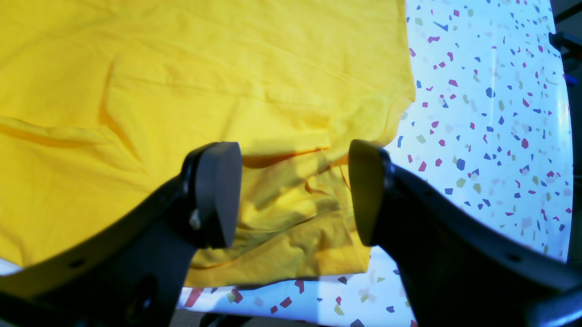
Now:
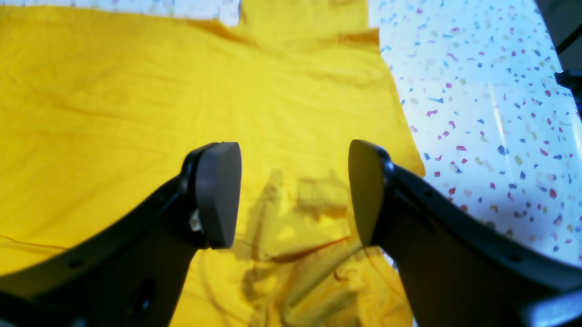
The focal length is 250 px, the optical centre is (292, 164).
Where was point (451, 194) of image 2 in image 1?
[433, 127]
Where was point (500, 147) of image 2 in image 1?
[488, 89]
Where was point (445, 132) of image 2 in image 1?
[442, 63]
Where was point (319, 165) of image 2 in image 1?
[306, 68]
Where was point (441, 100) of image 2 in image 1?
[445, 27]
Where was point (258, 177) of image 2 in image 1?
[233, 69]
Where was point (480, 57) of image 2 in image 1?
out of view
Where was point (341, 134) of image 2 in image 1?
[335, 40]
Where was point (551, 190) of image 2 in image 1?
[524, 139]
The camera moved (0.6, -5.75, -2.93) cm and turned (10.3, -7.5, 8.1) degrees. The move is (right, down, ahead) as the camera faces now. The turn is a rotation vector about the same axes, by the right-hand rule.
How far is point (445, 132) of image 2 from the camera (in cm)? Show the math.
In image 1: (442, 63)
Lens distortion: small
Corrected for the turn = (442, 63) rotated by (-10.3, 7.5, -8.1) degrees = (465, 83)
Shift in y = 83 - 132 = -49 px
Pixels from centre = 83 - 164 = -81 px
Depth = (focal length * move down - pixels from centre * move ahead) / shift = (250 * (-5.75) - (-81) * (-2.93)) / (-49) = (-1437.5 - 237.33) / (-49) = -1674.83 / (-49) = 34.2 cm
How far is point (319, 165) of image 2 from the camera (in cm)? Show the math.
In image 1: (306, 68)
Lens distortion: small
Corrected for the turn = (306, 68) rotated by (-10.3, 7.5, -8.1) degrees = (328, 113)
Shift in y = 113 - 165 = -52 px
Pixels from centre = 113 - 164 = -51 px
Depth = (focal length * move down - pixels from centre * move ahead) / shift = (250 * (-5.75) - (-51) * (-2.93)) / (-52) = (-1437.5 - 149.43) / (-52) = -1586.93 / (-52) = 30.5 cm
